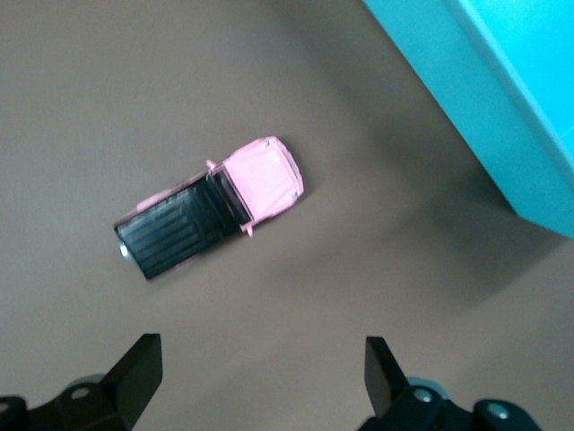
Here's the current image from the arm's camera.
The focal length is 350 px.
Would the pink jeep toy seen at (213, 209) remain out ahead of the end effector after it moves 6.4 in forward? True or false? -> false
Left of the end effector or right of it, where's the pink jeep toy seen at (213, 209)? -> left
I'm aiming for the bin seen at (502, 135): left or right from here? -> right
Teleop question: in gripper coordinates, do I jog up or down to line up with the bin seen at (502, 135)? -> up
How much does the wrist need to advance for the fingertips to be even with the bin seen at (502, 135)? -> 1.6 in
